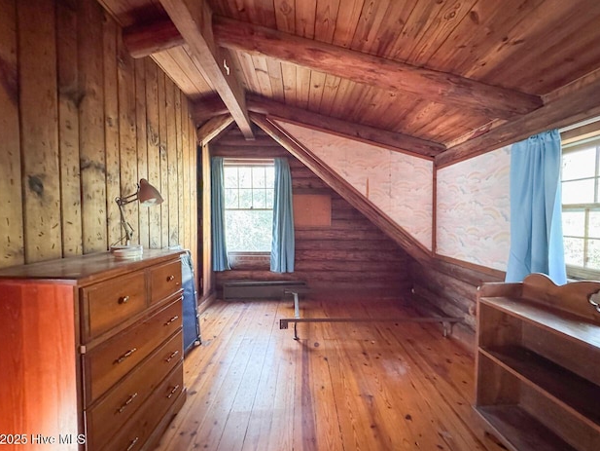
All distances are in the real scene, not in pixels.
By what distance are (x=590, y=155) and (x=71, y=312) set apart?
2.78 m

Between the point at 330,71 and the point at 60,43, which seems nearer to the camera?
the point at 60,43

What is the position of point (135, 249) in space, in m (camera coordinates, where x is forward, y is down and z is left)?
(1.27, 0.13, 0.85)

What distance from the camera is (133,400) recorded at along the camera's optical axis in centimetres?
113

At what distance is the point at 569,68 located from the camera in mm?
1403

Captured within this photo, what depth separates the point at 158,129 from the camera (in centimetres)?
222

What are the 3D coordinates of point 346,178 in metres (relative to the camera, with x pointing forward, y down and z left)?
(2.84, -0.54, -0.54)

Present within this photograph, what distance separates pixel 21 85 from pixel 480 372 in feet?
9.32

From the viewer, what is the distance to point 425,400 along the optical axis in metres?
1.66

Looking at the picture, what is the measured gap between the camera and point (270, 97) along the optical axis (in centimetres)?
276

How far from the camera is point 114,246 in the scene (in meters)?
1.28

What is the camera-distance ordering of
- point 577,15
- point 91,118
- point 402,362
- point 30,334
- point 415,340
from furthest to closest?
point 415,340 > point 402,362 > point 91,118 > point 577,15 > point 30,334

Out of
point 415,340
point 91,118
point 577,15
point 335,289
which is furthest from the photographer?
point 335,289

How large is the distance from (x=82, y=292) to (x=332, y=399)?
1576 millimetres

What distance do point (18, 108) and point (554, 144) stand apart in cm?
289

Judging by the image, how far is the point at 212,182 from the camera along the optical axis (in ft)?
12.4

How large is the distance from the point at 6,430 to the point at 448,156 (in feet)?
11.2

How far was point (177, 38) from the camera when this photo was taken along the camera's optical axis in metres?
1.65

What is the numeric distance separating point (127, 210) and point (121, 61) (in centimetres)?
104

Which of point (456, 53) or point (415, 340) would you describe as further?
point (415, 340)

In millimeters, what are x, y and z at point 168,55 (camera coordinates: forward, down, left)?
(2062, -1428, 1104)

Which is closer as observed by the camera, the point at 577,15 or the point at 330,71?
the point at 577,15

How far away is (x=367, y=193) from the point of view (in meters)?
2.83
